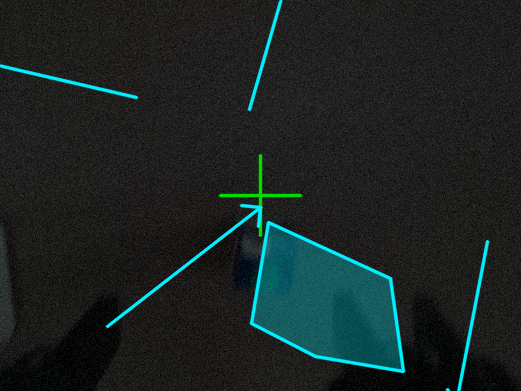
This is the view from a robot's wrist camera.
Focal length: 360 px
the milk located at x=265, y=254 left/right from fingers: 30 millimetres right
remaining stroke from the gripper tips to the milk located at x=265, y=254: 235 millimetres
